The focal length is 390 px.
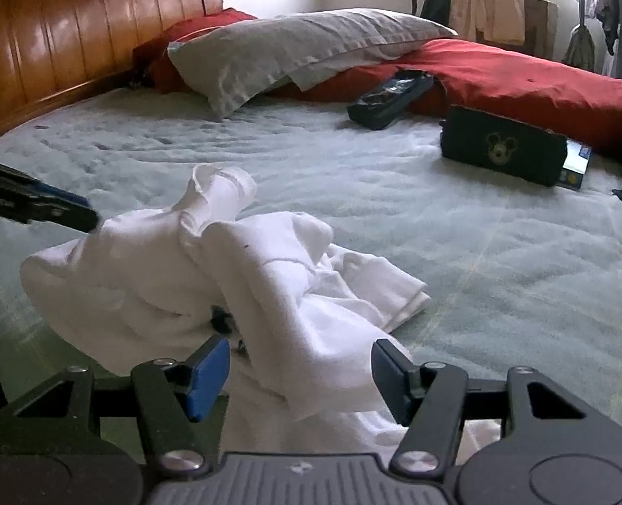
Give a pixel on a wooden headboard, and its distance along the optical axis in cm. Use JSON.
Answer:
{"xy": [47, 25], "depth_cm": 95.0}

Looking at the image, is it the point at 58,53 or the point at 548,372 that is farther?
the point at 58,53

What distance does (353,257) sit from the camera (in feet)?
1.074

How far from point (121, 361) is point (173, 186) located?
35.2 centimetres

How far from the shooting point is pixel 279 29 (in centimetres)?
84.6

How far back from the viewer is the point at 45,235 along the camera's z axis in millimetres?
410

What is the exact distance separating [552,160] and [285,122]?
1.626 feet

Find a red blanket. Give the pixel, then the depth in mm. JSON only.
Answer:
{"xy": [518, 84], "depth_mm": 733}

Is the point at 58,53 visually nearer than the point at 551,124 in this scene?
No

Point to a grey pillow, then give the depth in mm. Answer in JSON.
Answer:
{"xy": [304, 41], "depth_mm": 840}

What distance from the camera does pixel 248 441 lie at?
0.178 m

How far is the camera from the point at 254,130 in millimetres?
721

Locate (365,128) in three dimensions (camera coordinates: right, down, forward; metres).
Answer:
(0.104, -0.233, 0.723)

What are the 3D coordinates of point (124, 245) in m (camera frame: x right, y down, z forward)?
(-0.096, -0.003, 0.191)

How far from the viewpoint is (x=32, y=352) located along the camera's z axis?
0.868ft

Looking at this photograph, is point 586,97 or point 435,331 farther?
point 586,97

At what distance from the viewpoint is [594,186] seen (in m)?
0.506

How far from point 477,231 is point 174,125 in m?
0.638

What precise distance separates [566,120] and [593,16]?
123.8cm

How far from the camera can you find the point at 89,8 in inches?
41.65
